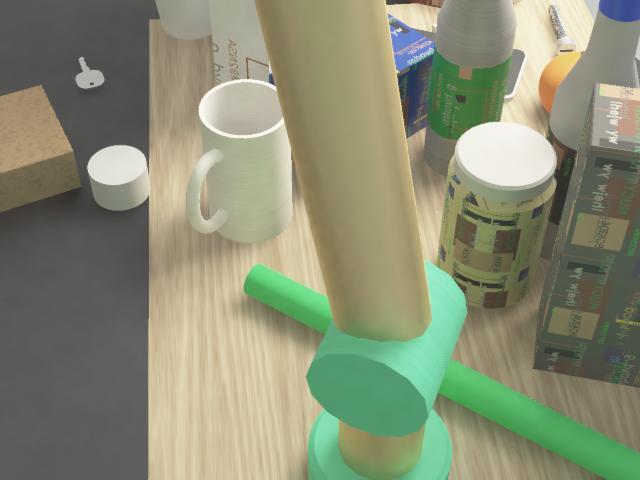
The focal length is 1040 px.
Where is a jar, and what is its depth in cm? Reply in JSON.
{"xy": [496, 212], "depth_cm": 68.9}
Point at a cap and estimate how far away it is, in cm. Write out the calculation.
Position in the image: (119, 177)
Endpoints: (113, 146), (124, 209)
Size in the image = √((124 - 113)² + (209 - 146)²) = 64 px
Real size ≈ 5.3 cm
Depth = focal length · real size / size in the image = 1040 · 5.3 / 64 = 86.1 cm
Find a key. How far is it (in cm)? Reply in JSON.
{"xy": [89, 78], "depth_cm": 94.9}
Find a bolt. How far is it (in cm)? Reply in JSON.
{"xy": [560, 32], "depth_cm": 98.1}
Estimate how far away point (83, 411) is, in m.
0.71
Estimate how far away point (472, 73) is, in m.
0.78
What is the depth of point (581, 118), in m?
0.70
